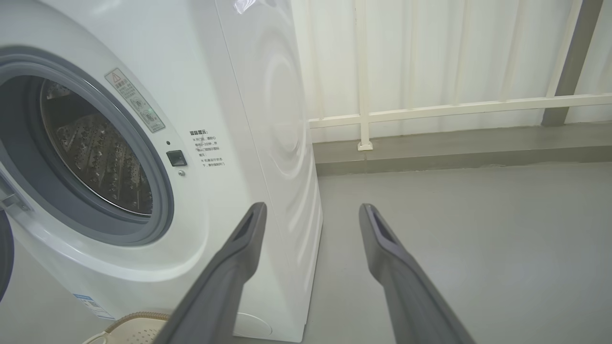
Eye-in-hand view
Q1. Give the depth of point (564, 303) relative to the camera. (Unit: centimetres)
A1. 49.3 cm

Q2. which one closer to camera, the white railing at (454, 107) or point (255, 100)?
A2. point (255, 100)

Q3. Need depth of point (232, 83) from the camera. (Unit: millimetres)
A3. 270 mm

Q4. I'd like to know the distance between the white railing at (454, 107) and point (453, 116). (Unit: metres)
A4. 0.161 m

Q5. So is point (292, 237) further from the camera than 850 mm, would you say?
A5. no

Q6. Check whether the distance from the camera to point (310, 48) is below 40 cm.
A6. no

